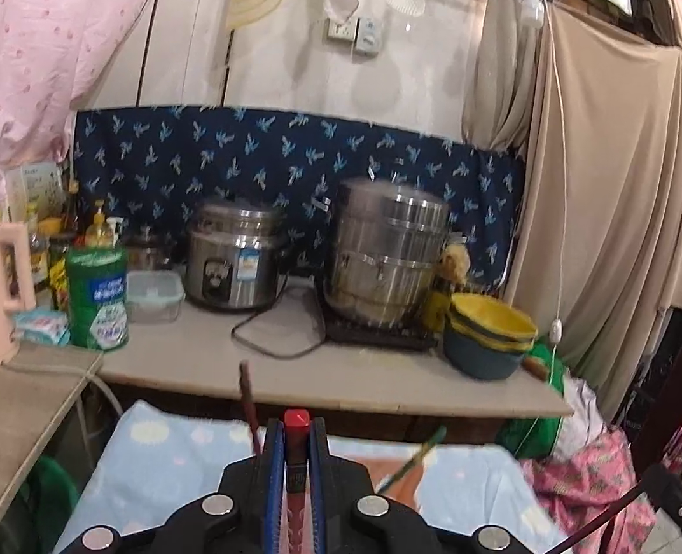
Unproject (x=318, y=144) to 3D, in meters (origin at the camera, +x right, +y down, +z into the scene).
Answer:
(-0.059, -0.390, 1.107)

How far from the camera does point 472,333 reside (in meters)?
0.84

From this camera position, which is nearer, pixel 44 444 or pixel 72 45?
pixel 44 444

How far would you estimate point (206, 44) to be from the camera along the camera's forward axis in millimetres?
1057

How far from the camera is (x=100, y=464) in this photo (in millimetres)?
416

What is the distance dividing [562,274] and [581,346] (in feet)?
1.06

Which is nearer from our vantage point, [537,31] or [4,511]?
[4,511]

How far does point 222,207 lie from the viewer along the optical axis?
0.88 metres

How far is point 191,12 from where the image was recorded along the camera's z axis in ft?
3.31

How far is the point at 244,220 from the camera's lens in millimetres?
882

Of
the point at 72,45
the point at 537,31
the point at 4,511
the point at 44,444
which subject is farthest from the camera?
the point at 537,31

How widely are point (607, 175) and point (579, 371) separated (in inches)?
28.92

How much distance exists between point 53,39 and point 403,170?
3.531 ft

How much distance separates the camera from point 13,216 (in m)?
0.78

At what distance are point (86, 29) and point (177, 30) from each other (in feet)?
1.04

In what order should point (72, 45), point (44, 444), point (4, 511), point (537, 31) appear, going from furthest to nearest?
1. point (537, 31)
2. point (72, 45)
3. point (44, 444)
4. point (4, 511)

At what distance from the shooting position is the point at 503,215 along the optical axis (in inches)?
46.35

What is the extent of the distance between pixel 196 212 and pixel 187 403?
46.8 cm

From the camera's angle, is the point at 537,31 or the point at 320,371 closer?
the point at 320,371

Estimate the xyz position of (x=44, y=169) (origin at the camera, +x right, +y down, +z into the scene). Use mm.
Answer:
(-848, -352, 877)

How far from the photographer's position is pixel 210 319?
2.905 feet

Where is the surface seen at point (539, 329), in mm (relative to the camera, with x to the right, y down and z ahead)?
(706, 162, 1248)

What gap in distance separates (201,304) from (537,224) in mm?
1030
